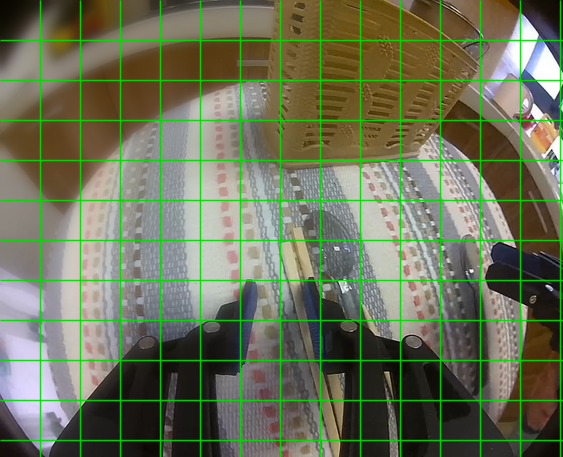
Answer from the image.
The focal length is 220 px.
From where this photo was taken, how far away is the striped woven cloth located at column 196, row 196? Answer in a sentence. Along the camera's viewing axis, the striped woven cloth located at column 196, row 196 is 15.5 cm out.
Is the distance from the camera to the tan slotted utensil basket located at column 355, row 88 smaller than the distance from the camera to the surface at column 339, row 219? yep
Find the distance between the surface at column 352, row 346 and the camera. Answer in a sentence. The depth at the surface at column 352, row 346 is 6.7 cm.
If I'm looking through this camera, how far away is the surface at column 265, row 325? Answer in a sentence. The distance between the lens and the surface at column 265, row 325 is 12.3 cm.
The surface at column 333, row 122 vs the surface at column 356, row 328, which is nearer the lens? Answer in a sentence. From the camera's viewpoint, the closer of the surface at column 333, row 122 and the surface at column 356, row 328 is the surface at column 356, row 328.
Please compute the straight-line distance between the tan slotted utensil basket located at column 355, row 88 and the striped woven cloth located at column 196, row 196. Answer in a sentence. The Euclidean distance from the tan slotted utensil basket located at column 355, row 88 to the striped woven cloth located at column 196, row 196 measures 13.8 cm.
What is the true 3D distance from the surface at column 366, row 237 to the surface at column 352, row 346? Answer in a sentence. The actual distance between the surface at column 366, row 237 and the surface at column 352, row 346 is close to 10.5 cm.
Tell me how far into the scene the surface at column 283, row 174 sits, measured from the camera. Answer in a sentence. The distance between the lens and the surface at column 283, row 174 is 17.3 cm.
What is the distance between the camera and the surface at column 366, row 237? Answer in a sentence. The camera is separated from the surface at column 366, row 237 by 15.7 cm.
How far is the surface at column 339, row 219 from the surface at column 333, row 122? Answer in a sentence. A straight line from the surface at column 339, row 219 to the surface at column 333, row 122 would be 7.4 cm long.
